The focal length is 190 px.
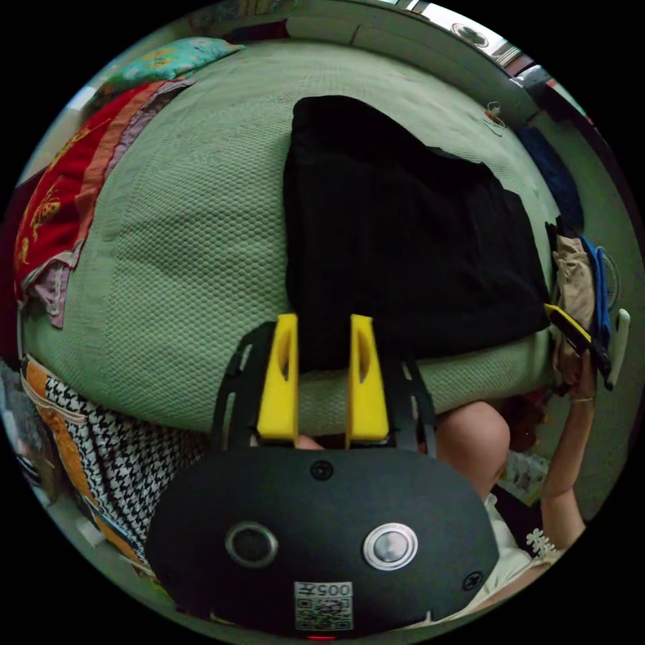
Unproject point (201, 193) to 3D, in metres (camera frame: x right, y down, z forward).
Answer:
(-0.166, -0.181, 0.183)

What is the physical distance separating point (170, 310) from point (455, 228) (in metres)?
0.43

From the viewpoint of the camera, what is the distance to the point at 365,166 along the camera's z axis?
0.648ft

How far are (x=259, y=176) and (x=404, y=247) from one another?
214 millimetres

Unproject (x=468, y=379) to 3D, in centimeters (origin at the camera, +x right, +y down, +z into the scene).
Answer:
(24.3, 8.8, 25.3)

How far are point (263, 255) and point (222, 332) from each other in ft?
0.34

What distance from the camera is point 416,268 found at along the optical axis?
0.22 m

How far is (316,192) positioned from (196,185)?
0.17 meters

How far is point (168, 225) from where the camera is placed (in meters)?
0.18

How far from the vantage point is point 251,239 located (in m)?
0.20

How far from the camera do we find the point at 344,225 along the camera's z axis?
0.650ft

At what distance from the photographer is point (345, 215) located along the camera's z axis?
0.647 feet

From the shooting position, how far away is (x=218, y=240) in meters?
0.20

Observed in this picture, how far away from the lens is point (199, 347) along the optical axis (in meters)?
0.20

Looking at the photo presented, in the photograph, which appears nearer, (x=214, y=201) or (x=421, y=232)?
(x=214, y=201)

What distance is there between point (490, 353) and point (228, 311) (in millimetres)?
424

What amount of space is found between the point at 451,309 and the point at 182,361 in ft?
1.19

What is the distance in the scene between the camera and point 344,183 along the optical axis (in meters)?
0.19

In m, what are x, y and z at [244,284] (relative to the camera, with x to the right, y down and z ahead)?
(-0.095, -0.051, 0.209)
